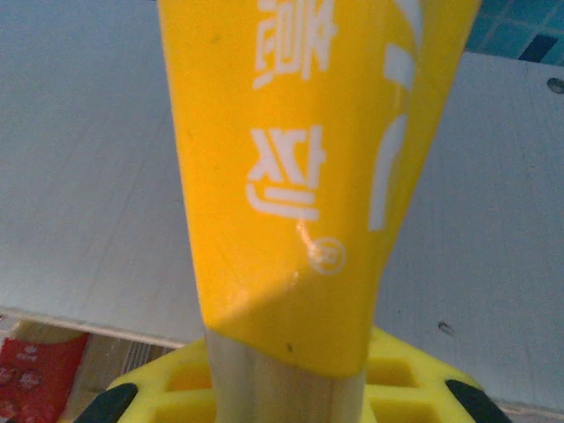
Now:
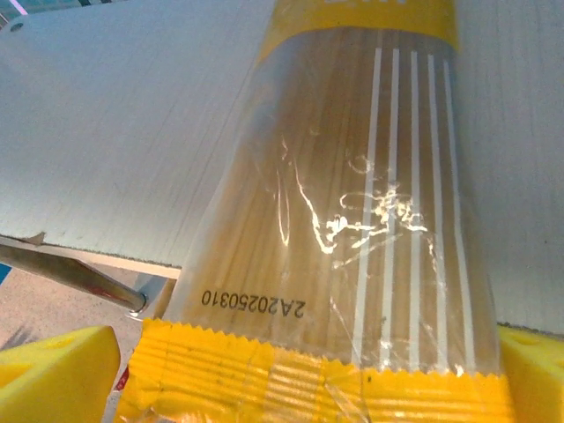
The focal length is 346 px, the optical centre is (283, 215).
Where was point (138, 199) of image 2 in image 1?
[43, 244]
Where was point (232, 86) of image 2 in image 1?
[150, 126]
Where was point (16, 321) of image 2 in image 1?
out of view
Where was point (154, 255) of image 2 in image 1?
[66, 309]
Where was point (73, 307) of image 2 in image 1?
out of view
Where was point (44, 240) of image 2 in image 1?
out of view
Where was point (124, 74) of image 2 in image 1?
[15, 80]
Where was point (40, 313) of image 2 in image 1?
out of view
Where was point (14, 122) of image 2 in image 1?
out of view
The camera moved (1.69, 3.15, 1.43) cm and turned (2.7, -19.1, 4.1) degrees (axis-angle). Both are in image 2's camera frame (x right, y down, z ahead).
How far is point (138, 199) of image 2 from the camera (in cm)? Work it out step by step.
In image 1: (43, 244)
Lens distortion: small
With the camera's turn undone = (43, 244) rotated by (-2.7, 19.1, -4.1) degrees = (188, 266)
Disparity in y = 266 - 199 = 67 px
Pixels from centre = 266 - 215 = 51 px
Depth = (focal length · move down - pixels from centre · move ahead) / disparity = (346 · 3.15 - 51 · 1.43) / 67 = (1089.9 - 72.93) / 67 = 1016.97 / 67 = 15.2 cm
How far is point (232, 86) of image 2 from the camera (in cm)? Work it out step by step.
In image 1: (150, 126)
Lens distortion: small
With the camera's turn undone = (150, 126) rotated by (-2.7, 19.1, -4.1) degrees = (267, 154)
Disparity in y = 154 - 86 = 68 px
Pixels from centre = 154 - 215 = -61 px
Depth = (focal length · move down - pixels from centre · move ahead) / disparity = (346 · 3.15 - (-61) · 1.43) / 68 = (1089.9 - (-87.23)) / 68 = 1177.13 / 68 = 17.3 cm
